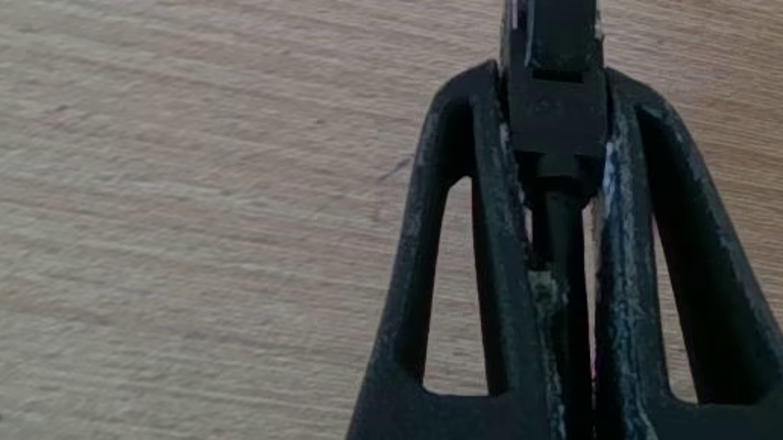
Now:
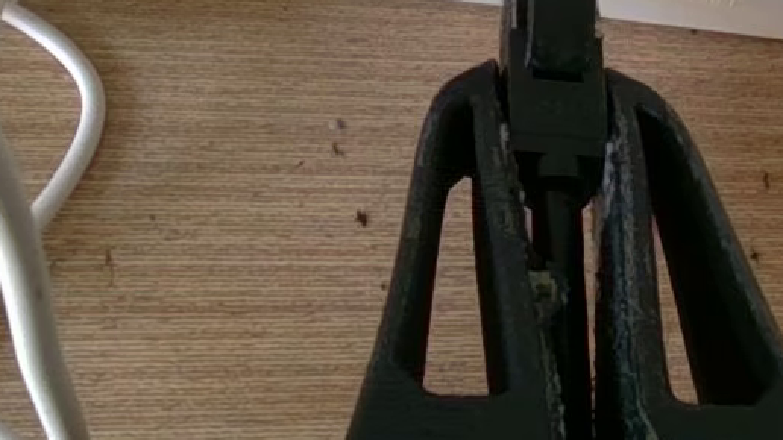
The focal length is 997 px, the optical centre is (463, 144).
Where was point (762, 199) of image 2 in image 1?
out of view
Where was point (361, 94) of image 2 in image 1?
out of view
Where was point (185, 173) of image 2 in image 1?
out of view
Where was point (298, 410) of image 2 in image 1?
out of view
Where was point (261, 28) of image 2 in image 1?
out of view
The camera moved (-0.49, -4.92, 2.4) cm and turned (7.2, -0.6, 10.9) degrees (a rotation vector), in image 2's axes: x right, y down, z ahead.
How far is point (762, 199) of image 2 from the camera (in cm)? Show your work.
Same point in image 1: out of view, so can't triangulate
Depth by eye ≈ 14.7 cm
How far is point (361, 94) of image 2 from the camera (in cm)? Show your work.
Same point in image 1: out of view, so can't triangulate
Depth by eye ≈ 14.2 cm
